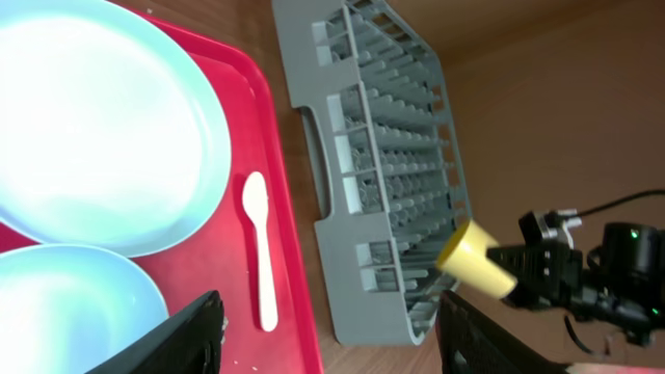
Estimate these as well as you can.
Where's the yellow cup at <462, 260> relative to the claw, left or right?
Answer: Right for the yellow cup at <462, 260>.
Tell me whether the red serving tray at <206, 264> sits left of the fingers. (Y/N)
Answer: Y
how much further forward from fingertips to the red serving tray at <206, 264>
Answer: That'd be 16.3 cm.
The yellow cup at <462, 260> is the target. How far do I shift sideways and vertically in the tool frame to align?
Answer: To line the gripper up with the yellow cup at <462, 260> in its own frame, it should move 15.7 cm to the right and 18.6 cm down.
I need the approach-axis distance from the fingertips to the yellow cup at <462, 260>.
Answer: 25.7 cm ahead.
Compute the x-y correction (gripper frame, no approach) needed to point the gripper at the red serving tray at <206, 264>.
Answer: Move 11.0 cm to the left and 11.7 cm down.
